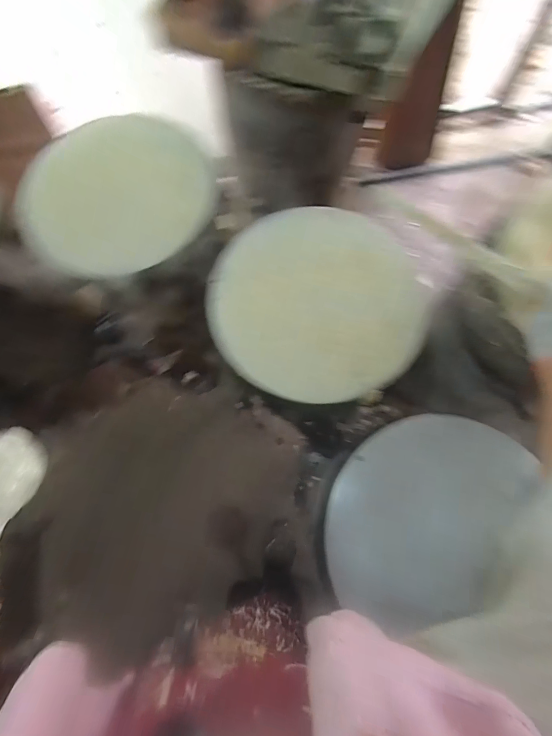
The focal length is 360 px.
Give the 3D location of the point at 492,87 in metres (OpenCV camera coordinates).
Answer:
(1.169, -1.513, 1.948)

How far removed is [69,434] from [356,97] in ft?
4.773

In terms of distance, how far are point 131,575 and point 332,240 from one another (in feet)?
4.293

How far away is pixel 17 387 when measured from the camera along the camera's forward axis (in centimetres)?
105.9

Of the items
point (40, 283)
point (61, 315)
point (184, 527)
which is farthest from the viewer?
point (184, 527)

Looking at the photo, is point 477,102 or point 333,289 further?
point 477,102

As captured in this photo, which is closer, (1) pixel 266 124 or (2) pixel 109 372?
(1) pixel 266 124

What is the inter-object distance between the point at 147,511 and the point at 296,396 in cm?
101.8

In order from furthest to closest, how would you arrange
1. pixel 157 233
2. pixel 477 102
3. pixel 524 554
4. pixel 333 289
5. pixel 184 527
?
pixel 477 102 > pixel 184 527 > pixel 157 233 > pixel 333 289 > pixel 524 554

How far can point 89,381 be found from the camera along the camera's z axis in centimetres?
144.0

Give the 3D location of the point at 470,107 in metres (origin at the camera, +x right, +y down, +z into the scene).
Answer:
(1.098, -1.466, 2.035)

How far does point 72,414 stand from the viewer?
4.740ft

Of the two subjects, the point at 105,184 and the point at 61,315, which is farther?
the point at 61,315

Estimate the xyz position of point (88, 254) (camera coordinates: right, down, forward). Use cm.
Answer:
(-37.3, -22.7, 71.9)

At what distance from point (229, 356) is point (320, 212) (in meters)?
0.323

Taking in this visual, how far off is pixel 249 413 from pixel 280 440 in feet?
0.538

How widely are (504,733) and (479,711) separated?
13 mm

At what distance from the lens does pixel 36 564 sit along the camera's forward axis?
4.253 ft

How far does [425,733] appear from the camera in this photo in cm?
17.6

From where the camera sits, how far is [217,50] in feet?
2.442

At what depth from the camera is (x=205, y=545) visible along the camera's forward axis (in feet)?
4.398

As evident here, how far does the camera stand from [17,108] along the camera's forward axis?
4.323 ft

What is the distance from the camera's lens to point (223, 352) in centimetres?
65.1
